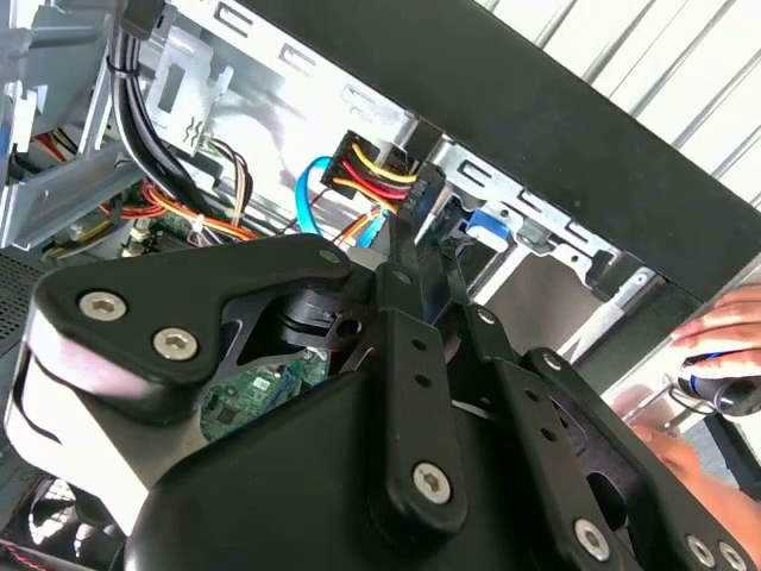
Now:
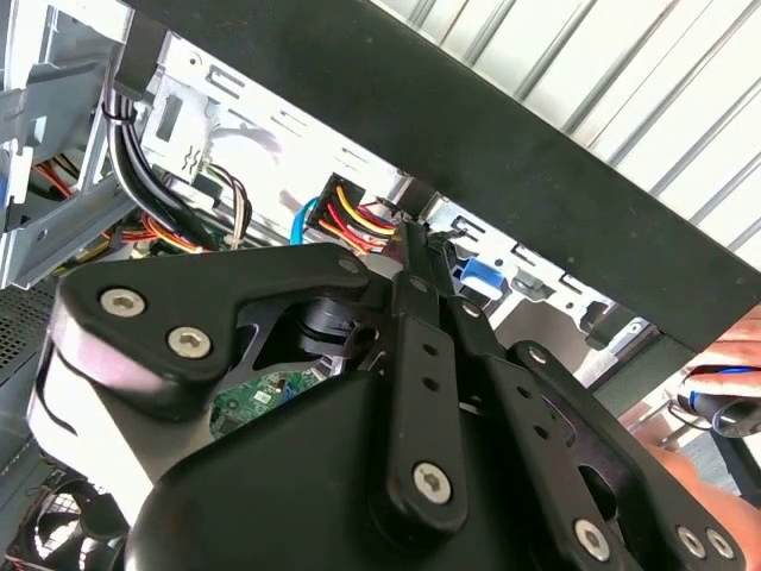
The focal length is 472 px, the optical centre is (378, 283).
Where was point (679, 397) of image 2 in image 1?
[680, 380]
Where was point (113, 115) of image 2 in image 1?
[118, 68]
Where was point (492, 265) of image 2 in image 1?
[498, 216]
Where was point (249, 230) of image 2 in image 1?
[248, 207]
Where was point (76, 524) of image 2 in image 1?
[72, 510]
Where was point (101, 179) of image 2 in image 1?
[103, 144]
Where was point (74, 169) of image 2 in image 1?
[73, 145]
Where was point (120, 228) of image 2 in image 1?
[120, 204]
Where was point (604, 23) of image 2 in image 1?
out of view
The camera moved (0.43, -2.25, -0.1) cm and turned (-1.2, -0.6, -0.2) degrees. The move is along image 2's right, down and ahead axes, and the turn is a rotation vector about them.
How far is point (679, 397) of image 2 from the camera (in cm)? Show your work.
In image 1: (680, 380)
Lens distortion: small
Without the rotation = (680, 380) rotated by (1.2, 0.6, 0.2) degrees = (685, 371)
Shift in y = 371 - 397 = -26 px
Pixels from centre = 371 - 283 = 88 px
Depth = (focal length * move down - pixels from centre * move ahead) / shift = (472 * (-2.25) - 88 * (-0.1)) / (-26) = (-1062 - (-8.8)) / (-26) = -1053.2 / (-26) = 40.5 cm
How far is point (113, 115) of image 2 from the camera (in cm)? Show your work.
In image 1: (118, 68)
Lens distortion: small
Without the rotation = (118, 68) rotated by (1.2, 0.6, 0.2) degrees = (123, 56)
Shift in y = 56 - 115 = -59 px
Pixels from centre = 56 - 283 = -227 px
Depth = (focal length * move down - pixels from centre * move ahead) / shift = (472 * (-2.25) - (-227) * (-0.1)) / (-59) = (-1062 - 22.7) / (-59) = -1084.7 / (-59) = 18.4 cm
